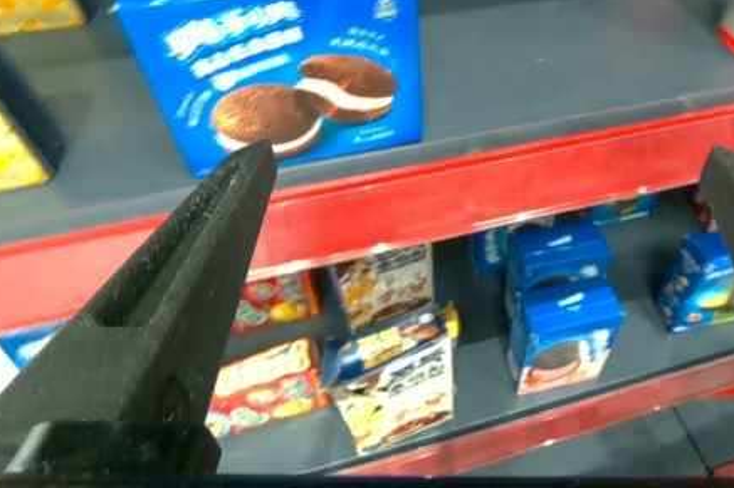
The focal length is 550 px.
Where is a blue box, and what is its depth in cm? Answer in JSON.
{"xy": [267, 7], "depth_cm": 20.7}
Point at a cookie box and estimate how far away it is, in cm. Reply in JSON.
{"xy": [267, 388], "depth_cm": 53.8}
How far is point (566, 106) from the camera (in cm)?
29.6
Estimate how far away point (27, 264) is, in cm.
23.8
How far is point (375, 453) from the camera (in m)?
0.562
